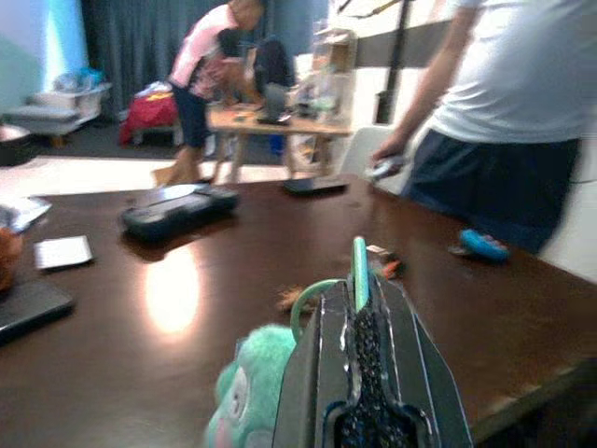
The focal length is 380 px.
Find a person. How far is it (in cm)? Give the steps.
Pixel: (504, 112)
Opposite edges: (432, 61), (580, 142)
Apparent size = √((580 - 432)² + (142 - 61)²) = 169 px
Actual size ≈ 38.3 cm
Depth = focal length × actual size / apparent size = 380 × 38.3 / 169 = 86.1 cm
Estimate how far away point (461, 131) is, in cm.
88.5
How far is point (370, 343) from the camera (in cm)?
7.9
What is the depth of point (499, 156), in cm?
85.3
